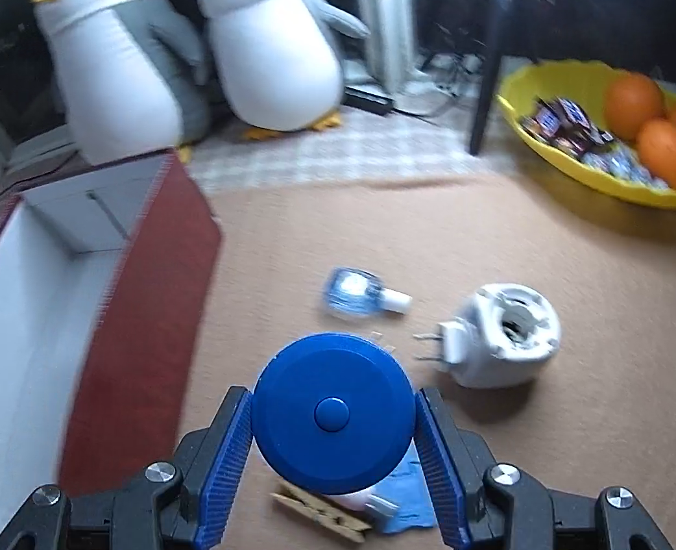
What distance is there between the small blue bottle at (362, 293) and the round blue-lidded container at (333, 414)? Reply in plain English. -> About 16.7 cm apart.
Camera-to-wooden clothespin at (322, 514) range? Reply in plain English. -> Close to 19.6 cm.
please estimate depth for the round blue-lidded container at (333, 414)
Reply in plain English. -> The camera is 10.7 cm from the round blue-lidded container at (333, 414).
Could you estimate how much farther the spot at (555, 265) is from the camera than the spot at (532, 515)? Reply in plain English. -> The spot at (555, 265) sits 21.5 cm further back.
